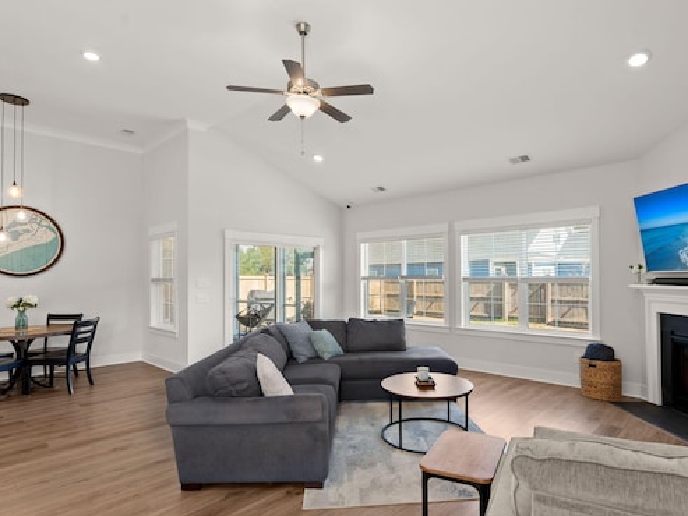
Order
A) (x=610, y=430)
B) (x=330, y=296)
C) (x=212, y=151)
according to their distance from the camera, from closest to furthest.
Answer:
(x=610, y=430), (x=212, y=151), (x=330, y=296)

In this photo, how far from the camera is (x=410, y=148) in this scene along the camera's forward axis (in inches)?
205

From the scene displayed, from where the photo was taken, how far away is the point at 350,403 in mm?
4345

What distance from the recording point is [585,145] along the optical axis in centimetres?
444

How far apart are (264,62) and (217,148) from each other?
228 cm

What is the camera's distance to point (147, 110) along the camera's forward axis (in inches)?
213

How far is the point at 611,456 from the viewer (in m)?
1.01

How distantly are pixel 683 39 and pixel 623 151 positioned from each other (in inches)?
66.5

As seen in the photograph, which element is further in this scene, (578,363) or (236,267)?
(236,267)

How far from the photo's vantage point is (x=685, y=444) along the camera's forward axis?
10.4 ft

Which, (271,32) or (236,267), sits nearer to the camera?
(271,32)

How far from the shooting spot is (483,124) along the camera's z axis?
14.5 feet

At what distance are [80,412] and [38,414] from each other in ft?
1.23

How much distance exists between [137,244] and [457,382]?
564 cm

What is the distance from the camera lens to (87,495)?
8.83 feet

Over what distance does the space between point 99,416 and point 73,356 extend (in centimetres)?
145

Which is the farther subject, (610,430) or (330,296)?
(330,296)

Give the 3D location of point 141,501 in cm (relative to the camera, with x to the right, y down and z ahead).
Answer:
(-125, 151, 260)

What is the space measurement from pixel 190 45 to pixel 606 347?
526cm

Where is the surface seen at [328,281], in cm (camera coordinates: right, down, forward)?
(-25, 42, 740)

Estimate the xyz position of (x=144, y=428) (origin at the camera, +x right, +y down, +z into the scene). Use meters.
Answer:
(-1.81, 1.56, 3.84)

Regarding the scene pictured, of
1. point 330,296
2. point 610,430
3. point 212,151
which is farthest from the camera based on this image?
point 330,296

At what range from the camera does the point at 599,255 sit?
4.78 m
